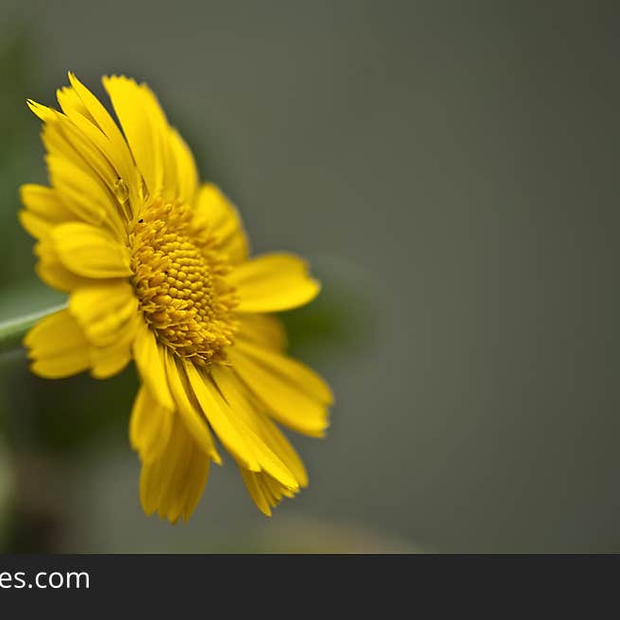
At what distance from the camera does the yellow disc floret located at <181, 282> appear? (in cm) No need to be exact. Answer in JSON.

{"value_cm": 13}

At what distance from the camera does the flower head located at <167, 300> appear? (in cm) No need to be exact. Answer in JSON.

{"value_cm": 12}

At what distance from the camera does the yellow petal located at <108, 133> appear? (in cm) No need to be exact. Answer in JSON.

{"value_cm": 12}

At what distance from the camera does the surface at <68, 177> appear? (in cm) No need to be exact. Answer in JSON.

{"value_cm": 11}

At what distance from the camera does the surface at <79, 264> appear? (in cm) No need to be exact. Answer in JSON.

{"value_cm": 11}

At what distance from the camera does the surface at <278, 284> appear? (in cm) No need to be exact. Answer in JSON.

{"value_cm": 14}

